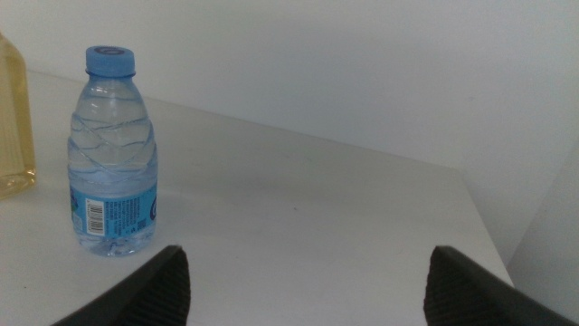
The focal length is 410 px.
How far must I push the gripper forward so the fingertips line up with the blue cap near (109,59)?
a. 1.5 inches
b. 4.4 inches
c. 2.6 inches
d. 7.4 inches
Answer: d
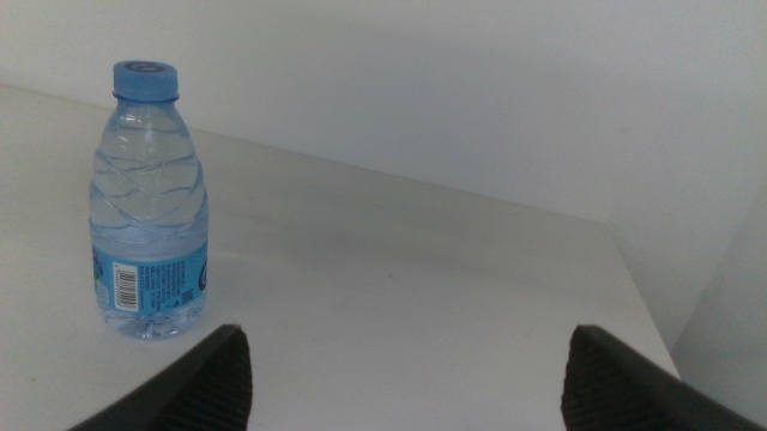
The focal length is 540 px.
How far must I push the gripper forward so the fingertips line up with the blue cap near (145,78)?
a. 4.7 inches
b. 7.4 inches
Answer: b
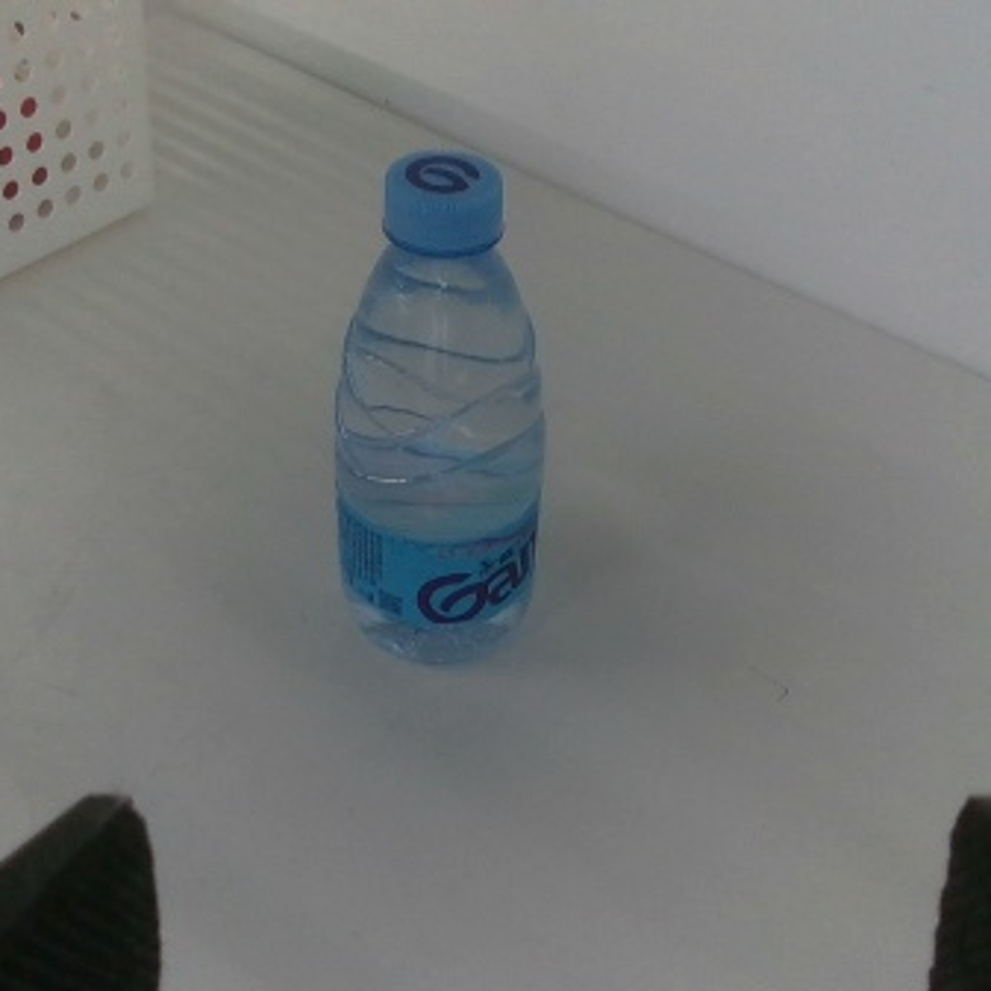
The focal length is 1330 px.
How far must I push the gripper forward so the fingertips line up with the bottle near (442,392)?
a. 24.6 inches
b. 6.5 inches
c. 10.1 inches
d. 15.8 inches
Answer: c
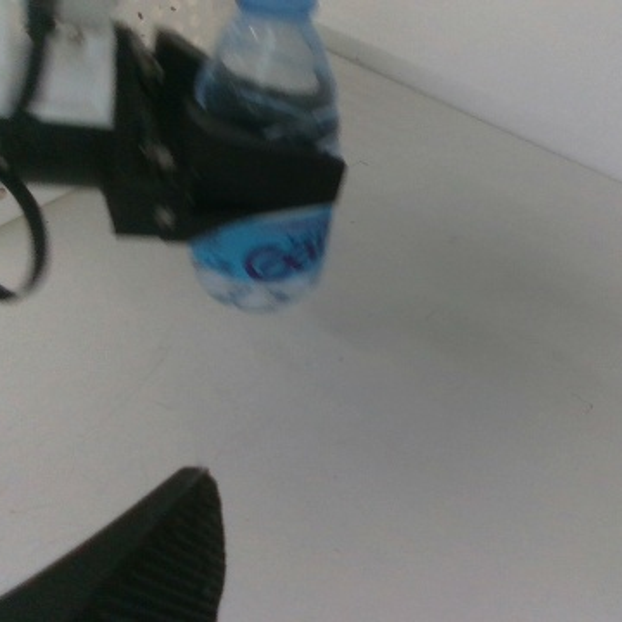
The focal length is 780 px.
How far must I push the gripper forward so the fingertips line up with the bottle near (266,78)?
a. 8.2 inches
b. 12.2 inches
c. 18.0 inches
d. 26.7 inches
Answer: a
